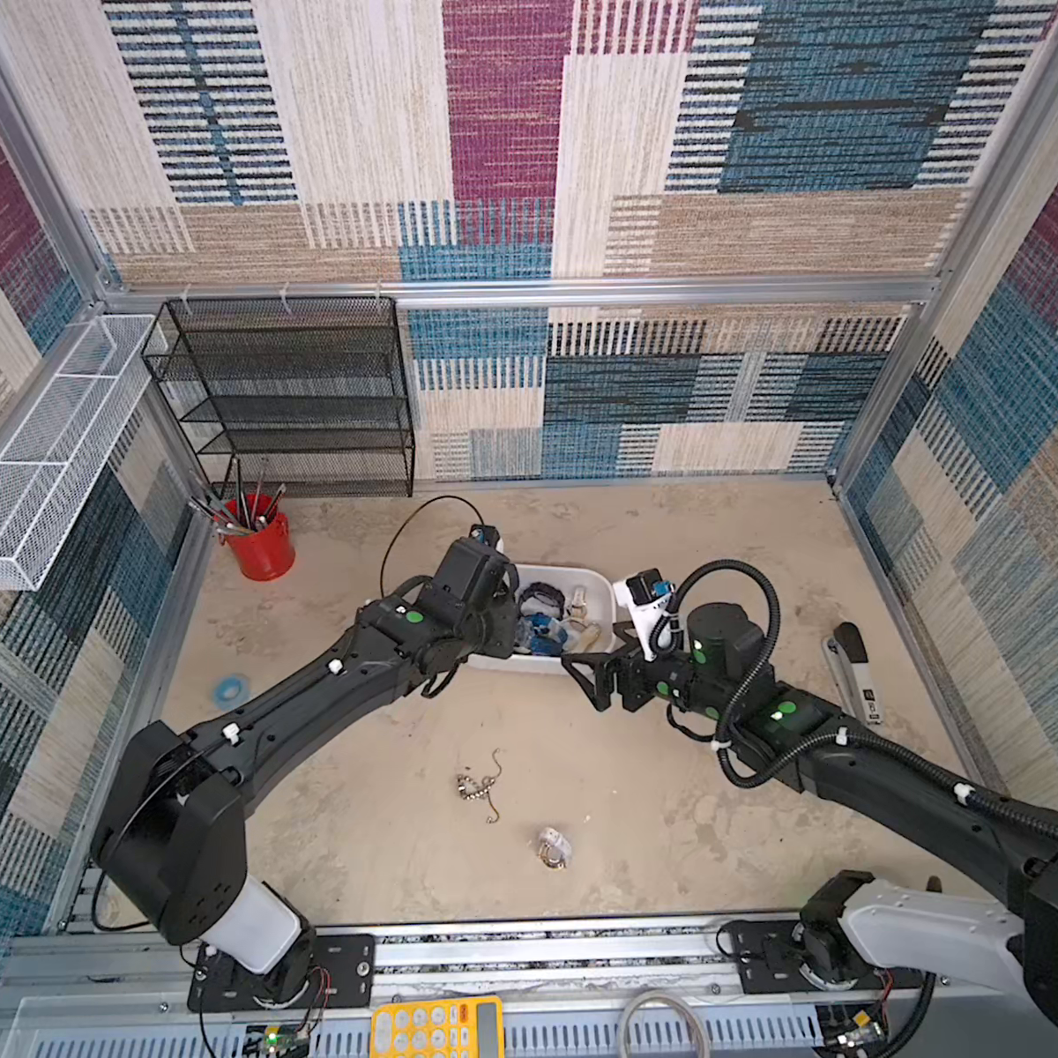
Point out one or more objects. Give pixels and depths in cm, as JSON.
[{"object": "small silver face watch", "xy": [555, 853], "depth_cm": 78.8}, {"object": "white wire mesh basket", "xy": [10, 525], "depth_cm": 72.2}, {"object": "black wire mesh shelf", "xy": [290, 391], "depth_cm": 110.9}, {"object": "red metal pen cup", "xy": [265, 552], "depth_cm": 106.6}, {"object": "pens in red cup", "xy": [245, 520], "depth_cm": 106.6}]
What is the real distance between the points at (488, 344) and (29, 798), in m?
0.869
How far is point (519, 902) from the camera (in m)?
0.803
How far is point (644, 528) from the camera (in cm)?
117.5
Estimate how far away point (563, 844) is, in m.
0.784
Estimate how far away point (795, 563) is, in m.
1.126
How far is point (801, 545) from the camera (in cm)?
114.5
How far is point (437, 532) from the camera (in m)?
1.166
